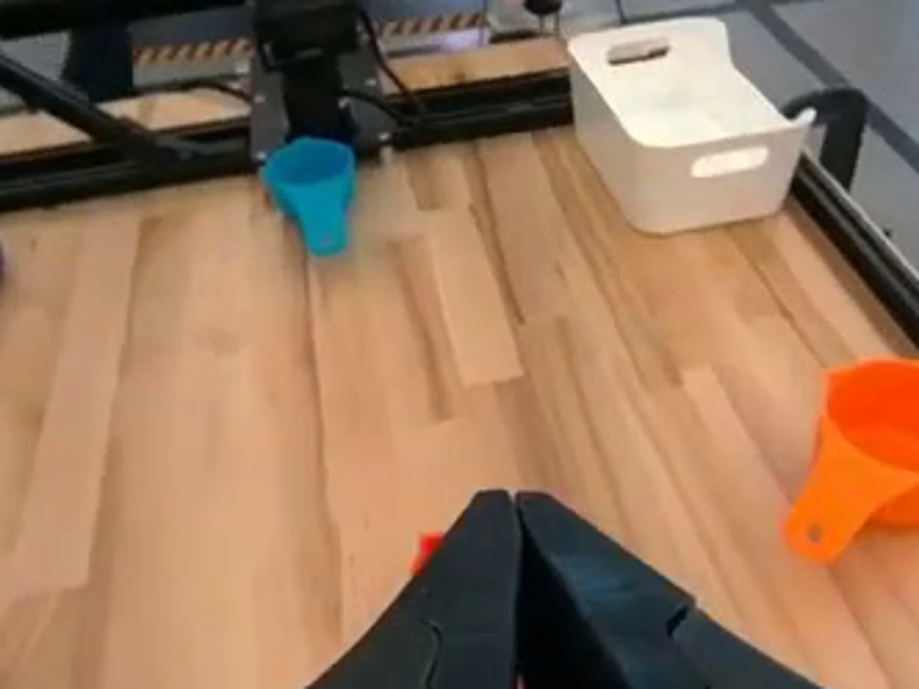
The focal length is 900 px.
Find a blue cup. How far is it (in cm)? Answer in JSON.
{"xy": [311, 170], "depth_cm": 74.7}
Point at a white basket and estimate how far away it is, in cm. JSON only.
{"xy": [693, 145], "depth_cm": 62.7}
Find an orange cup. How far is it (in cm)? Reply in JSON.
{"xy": [906, 421], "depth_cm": 50.3}
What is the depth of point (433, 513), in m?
0.515
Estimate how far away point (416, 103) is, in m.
0.834
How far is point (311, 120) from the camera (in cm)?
78.1
